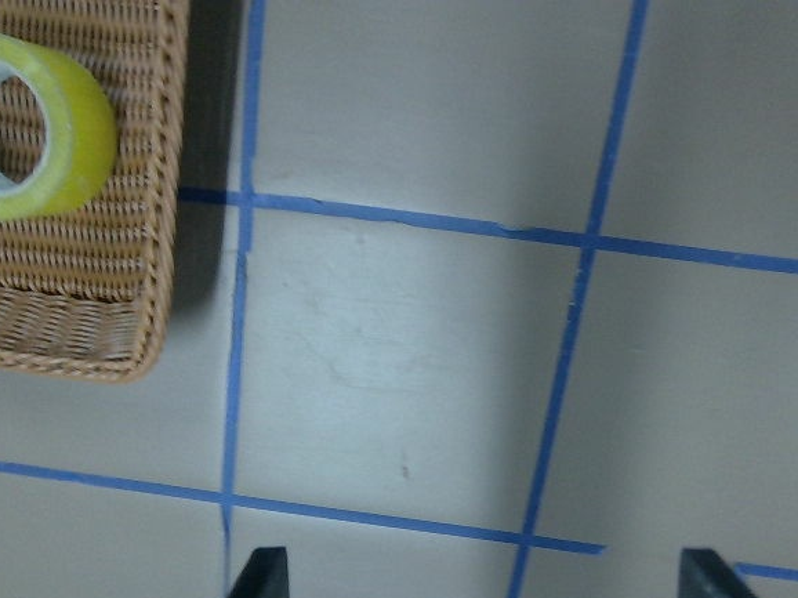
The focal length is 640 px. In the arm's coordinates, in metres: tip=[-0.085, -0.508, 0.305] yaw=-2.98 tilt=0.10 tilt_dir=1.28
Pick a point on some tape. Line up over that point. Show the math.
Tape: pixel (71, 173)
Going straight down, the gripper lands at: (467, 325)
Error right in the picture ≈ -0.241 m
Error up in the picture ≈ 0.110 m
Picture right, in the arm's axes = (cos(yaw), sin(yaw)) = (cos(-2.98), sin(-2.98)) = (-0.987, -0.161)
Picture up, in the arm's axes = (-sin(yaw), cos(yaw)) = (0.161, -0.987)
Move = error right × picture right + error up × picture up = -0.241 × (-0.987, -0.161) + 0.110 × (0.161, -0.987) = (0.256, -0.070) m
New position = tip + move = (-0.085, -0.508) + (0.256, -0.070) = (0.171, -0.578) m
Length of the move = √(0.256² + (-0.070)²) = 0.265 m
Already lined up (within 0.02 m)? 0.265 ≥ 0.02, so no
